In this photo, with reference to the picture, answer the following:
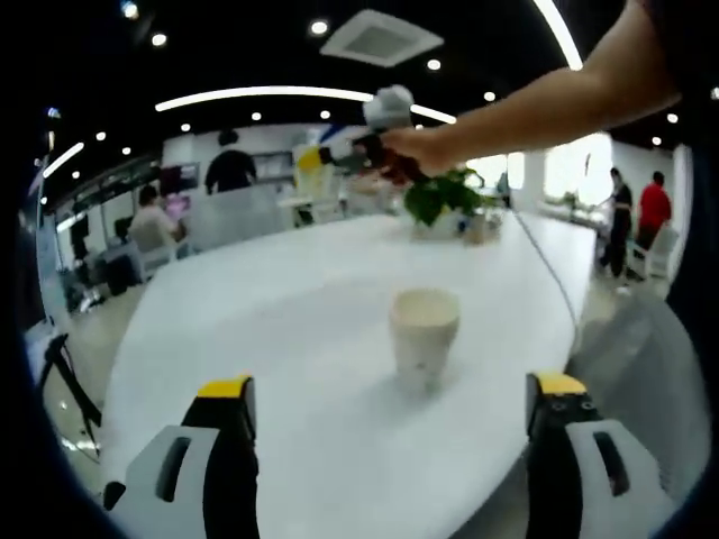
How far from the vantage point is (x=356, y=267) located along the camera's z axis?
63.1 centimetres

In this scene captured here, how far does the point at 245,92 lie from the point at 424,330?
3891 mm

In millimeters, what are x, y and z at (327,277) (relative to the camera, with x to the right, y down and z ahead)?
(-137, 4, 574)

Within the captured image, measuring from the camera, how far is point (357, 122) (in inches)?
200.22

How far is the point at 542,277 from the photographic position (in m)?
0.534

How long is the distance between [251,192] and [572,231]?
6.072 ft

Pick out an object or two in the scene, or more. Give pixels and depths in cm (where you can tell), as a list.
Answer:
- potted green plant [444,197]: 77.6 cm
- cream paper cup [424,331]: 20.9 cm
- thin cable [551,270]
- white table [281,303]: 45.8 cm

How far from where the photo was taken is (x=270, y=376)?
0.895 feet

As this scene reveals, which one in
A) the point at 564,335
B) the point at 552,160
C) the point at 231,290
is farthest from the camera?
the point at 552,160

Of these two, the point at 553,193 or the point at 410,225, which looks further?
the point at 553,193

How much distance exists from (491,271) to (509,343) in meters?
0.302

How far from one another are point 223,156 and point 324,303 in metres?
2.194

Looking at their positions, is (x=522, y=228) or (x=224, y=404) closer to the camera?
(x=224, y=404)

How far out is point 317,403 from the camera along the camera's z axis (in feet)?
0.786

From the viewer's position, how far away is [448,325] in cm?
21.4

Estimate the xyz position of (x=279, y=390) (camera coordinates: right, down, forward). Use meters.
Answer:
(-0.130, 0.142, 0.253)

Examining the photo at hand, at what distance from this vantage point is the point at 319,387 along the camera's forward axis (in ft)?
0.864

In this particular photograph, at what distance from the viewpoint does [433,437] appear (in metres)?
0.197
